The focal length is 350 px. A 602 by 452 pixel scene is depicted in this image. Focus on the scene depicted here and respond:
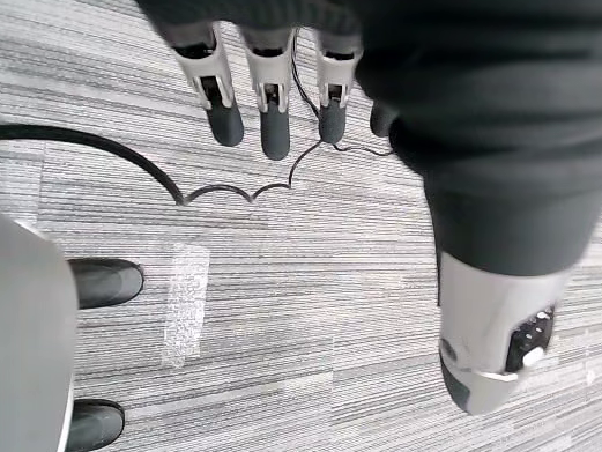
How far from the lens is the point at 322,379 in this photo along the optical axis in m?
0.68

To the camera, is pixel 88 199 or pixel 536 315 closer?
pixel 536 315

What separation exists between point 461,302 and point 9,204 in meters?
0.58

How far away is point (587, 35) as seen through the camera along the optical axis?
43mm

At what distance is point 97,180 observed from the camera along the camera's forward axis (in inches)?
21.03

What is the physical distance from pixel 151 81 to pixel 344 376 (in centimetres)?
62.6

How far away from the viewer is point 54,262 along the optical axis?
233mm

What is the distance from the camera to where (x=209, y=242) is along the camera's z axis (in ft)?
1.97

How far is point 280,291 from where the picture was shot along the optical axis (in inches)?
25.48

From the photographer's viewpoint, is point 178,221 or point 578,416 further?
point 578,416

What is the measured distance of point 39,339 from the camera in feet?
0.62

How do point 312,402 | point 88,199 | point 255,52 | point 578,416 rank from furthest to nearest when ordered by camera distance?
point 578,416 → point 312,402 → point 88,199 → point 255,52

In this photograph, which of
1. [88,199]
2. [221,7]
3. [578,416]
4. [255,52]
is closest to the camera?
[221,7]

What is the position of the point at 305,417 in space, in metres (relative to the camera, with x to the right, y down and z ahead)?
(0.011, 0.356, 0.662)

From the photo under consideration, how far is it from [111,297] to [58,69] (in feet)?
1.07

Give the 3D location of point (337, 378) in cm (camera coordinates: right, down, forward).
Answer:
(7.4, 29.9, 69.3)

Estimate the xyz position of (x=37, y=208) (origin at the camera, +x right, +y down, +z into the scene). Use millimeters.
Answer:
(-350, -24, 504)

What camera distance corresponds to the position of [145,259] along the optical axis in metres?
0.56

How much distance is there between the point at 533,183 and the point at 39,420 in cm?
22.8

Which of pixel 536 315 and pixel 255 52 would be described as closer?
pixel 536 315

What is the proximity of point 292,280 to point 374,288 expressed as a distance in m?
0.19

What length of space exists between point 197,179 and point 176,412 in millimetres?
366

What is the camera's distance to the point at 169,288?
1.881 feet
